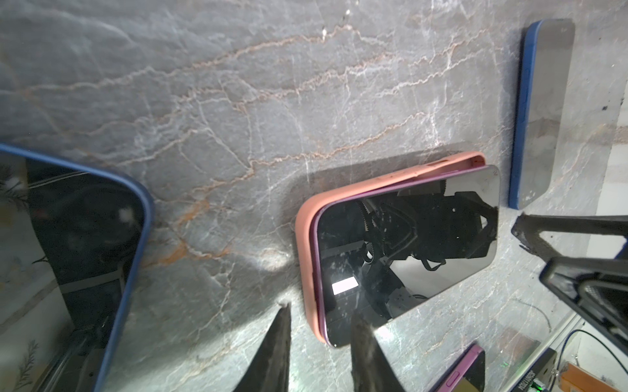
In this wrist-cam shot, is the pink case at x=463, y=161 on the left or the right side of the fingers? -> Right.
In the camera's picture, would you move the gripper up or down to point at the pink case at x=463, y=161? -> Up.
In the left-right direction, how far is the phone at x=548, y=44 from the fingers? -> 18 cm right.
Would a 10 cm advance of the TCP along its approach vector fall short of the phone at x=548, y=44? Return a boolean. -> True
